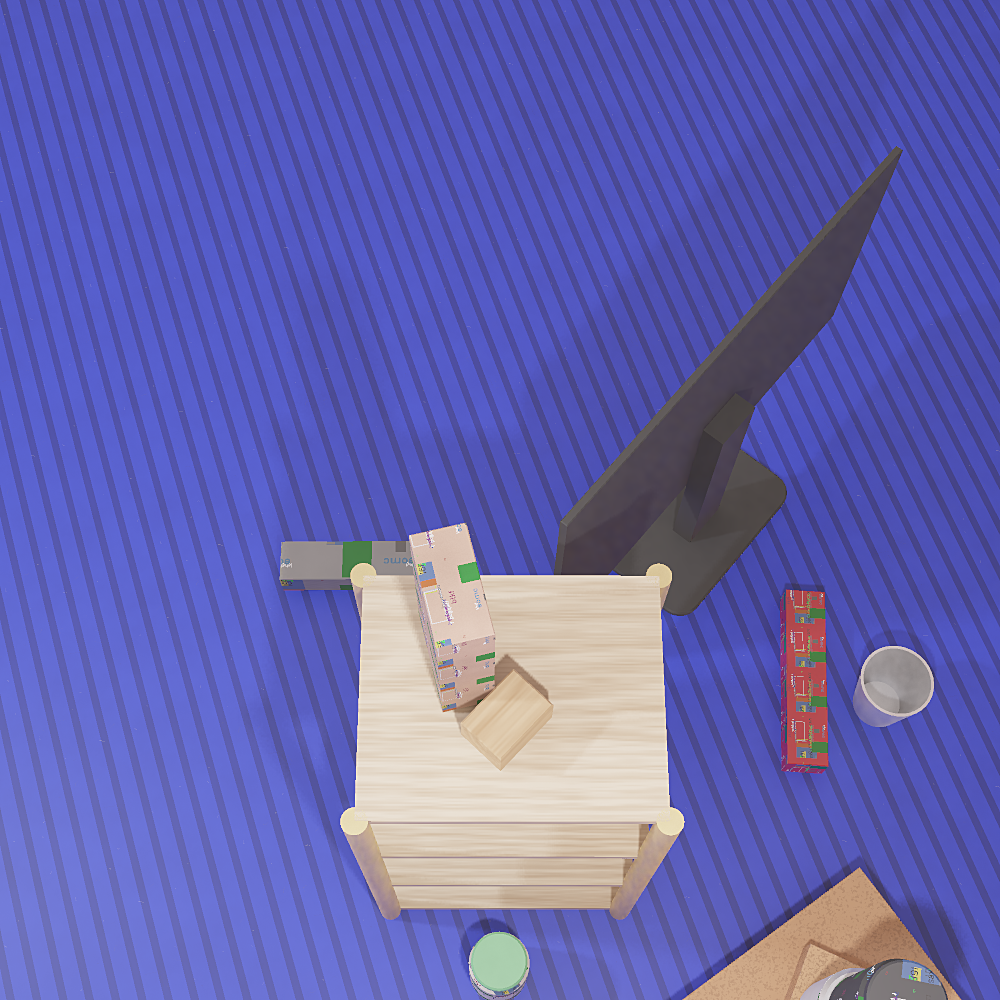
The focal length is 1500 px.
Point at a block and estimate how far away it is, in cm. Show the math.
Location: (506, 719)
Endpoints: (478, 749), (535, 689)
Size in the image = √((535 − 478)² + (749 − 689)²) = 83 px
Physical size ≈ 6.4 cm
Distance from the camera = focal length × physical size / size in the image = 1500 × 6.4 / 83 = 115.7 cm
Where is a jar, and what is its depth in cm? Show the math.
Location: (498, 966)
Endpoints: (469, 966), (528, 966)
Size in the image = 528 − 469 = 59 px
Physical size ≈ 5.8 cm
Distance from the camera = focal length × physical size / size in the image = 1500 × 5.8 / 59 = 147.5 cm
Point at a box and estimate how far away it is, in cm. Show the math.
Location: (338, 562)
Endpoints: (347, 541), (347, 589)
Size in the image = 589 − 541 = 48 px
Physical size ≈ 5.5 cm
Distance from the camera = focal length × physical size / size in the image = 1500 × 5.5 / 48 = 171.9 cm
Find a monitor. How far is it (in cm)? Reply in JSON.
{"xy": [715, 433], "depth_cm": 151.3}
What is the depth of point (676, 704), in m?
1.690
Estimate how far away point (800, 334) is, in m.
1.635
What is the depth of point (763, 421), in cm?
183.0
